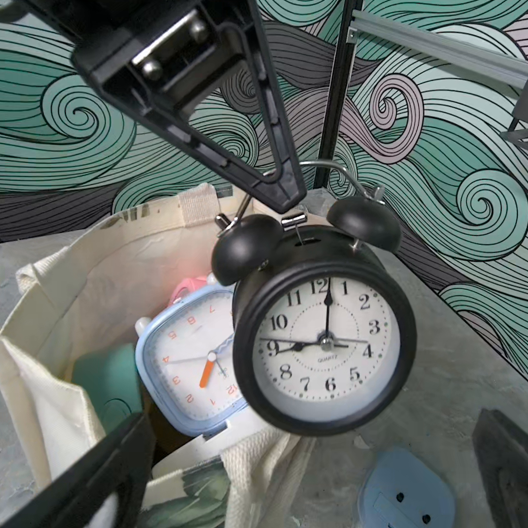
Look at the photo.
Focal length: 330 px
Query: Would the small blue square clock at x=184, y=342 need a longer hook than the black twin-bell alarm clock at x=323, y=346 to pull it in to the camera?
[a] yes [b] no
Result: [a]
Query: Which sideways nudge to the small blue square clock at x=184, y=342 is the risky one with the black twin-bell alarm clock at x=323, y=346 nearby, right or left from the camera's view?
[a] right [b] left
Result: [a]
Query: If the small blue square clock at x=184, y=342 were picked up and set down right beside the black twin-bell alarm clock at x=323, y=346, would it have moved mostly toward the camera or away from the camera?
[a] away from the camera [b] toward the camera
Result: [b]
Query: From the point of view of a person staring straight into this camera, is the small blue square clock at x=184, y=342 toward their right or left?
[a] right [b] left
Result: [a]
